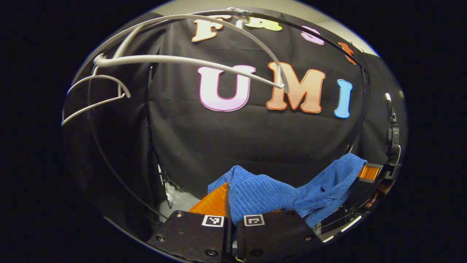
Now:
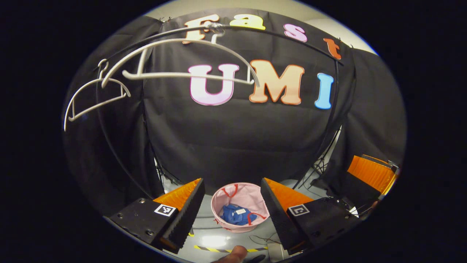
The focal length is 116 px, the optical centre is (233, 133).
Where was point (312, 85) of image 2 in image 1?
[332, 92]
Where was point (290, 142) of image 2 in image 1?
[307, 154]
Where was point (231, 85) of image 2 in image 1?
[246, 90]
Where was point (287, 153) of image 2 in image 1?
[303, 165]
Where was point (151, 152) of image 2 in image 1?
[155, 158]
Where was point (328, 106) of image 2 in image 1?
[347, 115]
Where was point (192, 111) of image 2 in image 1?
[202, 117]
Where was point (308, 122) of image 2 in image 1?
[326, 133]
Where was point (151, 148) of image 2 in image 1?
[155, 155]
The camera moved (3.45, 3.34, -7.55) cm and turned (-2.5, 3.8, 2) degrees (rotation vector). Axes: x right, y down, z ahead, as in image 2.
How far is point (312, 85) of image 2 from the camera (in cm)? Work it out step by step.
In image 1: (332, 92)
Lens distortion: too large to triangulate
Depth ≈ 55.5 cm
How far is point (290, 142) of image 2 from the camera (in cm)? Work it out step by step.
In image 1: (307, 154)
Lens distortion: too large to triangulate
Depth ≈ 70.7 cm
